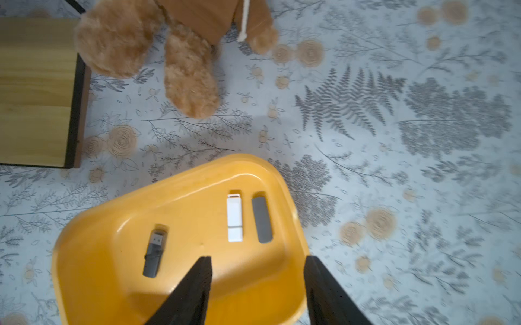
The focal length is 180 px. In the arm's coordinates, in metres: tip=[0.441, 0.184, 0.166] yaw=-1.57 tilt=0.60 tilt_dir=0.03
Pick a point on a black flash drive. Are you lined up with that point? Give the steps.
Black flash drive: pixel (156, 243)
Spot straight below the gripper: (261, 220)
Offset right in the picture: about -0.135 m
Offset up in the picture: about -0.028 m
Picture right, in the arm's axes = (cos(yaw), sin(yaw)) = (cos(-1.57), sin(-1.57)) = (0.001, -1.000)
Picture up, in the arm's axes = (-sin(yaw), cos(yaw)) = (1.000, 0.001)
Move = offset right * picture right + offset up * picture up = -0.135 * (0.001, -1.000) + (-0.028) * (1.000, 0.001) = (-0.028, 0.135) m
Target = tip + move = (0.441, 0.184) + (-0.028, 0.135) = (0.413, 0.319) m
Length of the move = sqrt((-0.028)^2 + 0.135^2) = 0.138 m
Lined up (within 0.02 m)? 0.138 >= 0.02, so no
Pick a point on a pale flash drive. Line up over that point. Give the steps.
Pale flash drive: pixel (234, 205)
Spot straight below the gripper: (261, 220)
Offset right in the picture: about -0.035 m
Offset up in the picture: about 0.017 m
Picture right, in the arm's axes = (cos(yaw), sin(yaw)) = (cos(-1.57), sin(-1.57)) = (0.001, -1.000)
Picture up, in the arm's axes = (-sin(yaw), cos(yaw)) = (1.000, 0.001)
Move = offset right * picture right + offset up * picture up = -0.035 * (0.001, -1.000) + 0.017 * (1.000, 0.001) = (0.017, 0.035) m
Target = tip + move = (0.441, 0.184) + (0.017, 0.035) = (0.458, 0.219) m
Length of the move = sqrt(0.017^2 + 0.035^2) = 0.039 m
Lined up already (within 0.02 m)? 0.039 >= 0.02, so no
